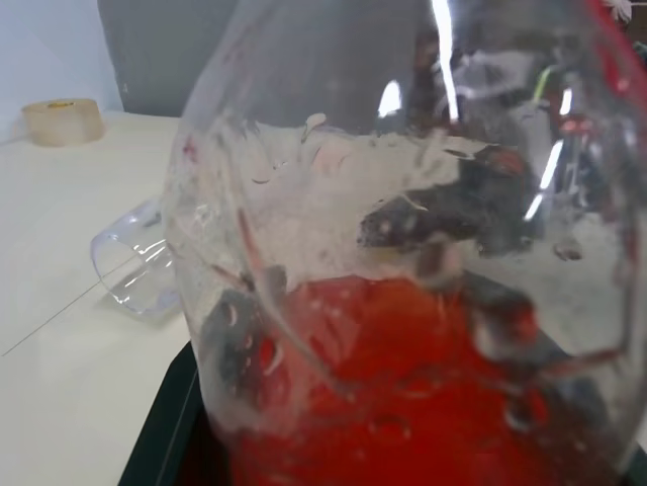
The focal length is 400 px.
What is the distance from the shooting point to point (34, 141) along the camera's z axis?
23.84 inches

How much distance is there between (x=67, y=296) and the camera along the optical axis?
0.954 ft

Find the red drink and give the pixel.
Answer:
(404, 405)

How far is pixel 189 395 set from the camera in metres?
0.07

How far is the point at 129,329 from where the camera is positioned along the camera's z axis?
0.27 m

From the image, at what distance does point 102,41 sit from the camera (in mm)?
831

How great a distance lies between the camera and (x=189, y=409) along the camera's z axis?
2.61 inches

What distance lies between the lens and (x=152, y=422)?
0.211 ft
